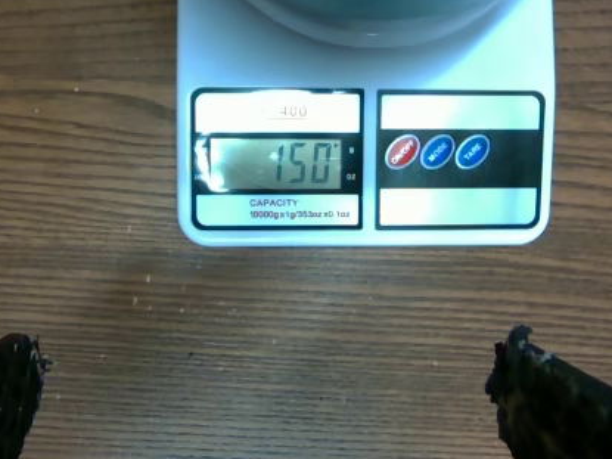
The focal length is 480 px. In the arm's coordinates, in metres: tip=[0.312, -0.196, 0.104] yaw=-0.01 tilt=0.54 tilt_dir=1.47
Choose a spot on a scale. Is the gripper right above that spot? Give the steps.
Scale: at (356, 146)
Where the gripper would land: (258, 295)
Offset right in the picture ≈ 0.038 m
Offset up in the picture ≈ 0.061 m
Picture right, in the arm's axes = (cos(yaw), sin(yaw)) = (cos(-0.01), sin(-0.01)) = (1.000, -0.010)
Picture up, in the arm's axes = (-sin(yaw), cos(yaw)) = (0.010, 1.000)
Move = offset right × picture right + offset up × picture up = 0.038 × (1.000, -0.010) + 0.061 × (0.010, 1.000) = (0.039, 0.061) m
Target = tip + move = (0.312, -0.196) + (0.039, 0.061) = (0.351, -0.135) m
Length of the move = √(0.039² + 0.061²) = 0.072 m
Lined up (within 0.02 m)? 0.072 ≥ 0.02, so no
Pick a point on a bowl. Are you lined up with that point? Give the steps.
Bowl: at (353, 6)
Where the gripper would land: (258, 295)
Offset right in the picture ≈ 0.026 m
Offset up in the picture ≈ 0.093 m
Picture right, in the arm's axes = (cos(yaw), sin(yaw)) = (cos(-0.01), sin(-0.01)) = (1.000, -0.010)
Picture up, in the arm's axes = (-sin(yaw), cos(yaw)) = (0.010, 1.000)
Move = offset right × picture right + offset up × picture up = 0.026 × (1.000, -0.010) + 0.093 × (0.010, 1.000) = (0.027, 0.093) m
Target = tip + move = (0.312, -0.196) + (0.027, 0.093) = (0.339, -0.103) m
Length of the move = √(0.027² + 0.093²) = 0.097 m
Lined up (within 0.02 m)? 0.097 ≥ 0.02, so no
